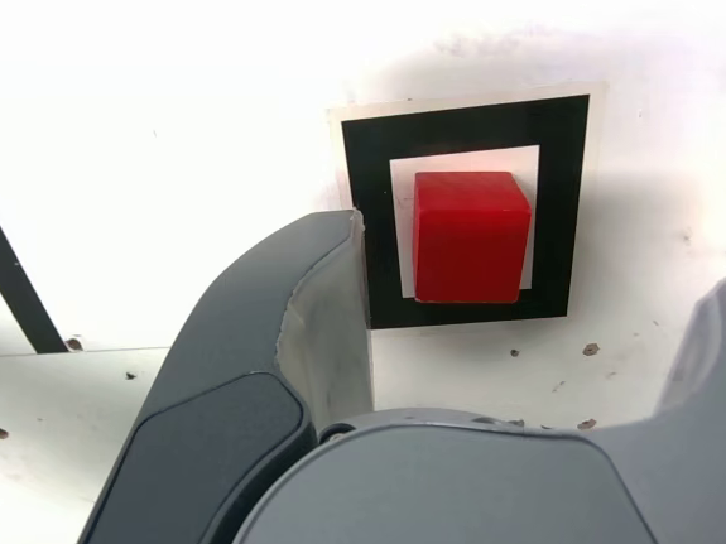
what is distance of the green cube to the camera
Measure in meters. Not visible.
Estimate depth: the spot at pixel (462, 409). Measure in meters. Approximately 0.278 meters.
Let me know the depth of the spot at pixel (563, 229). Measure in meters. Approximately 0.219 meters.
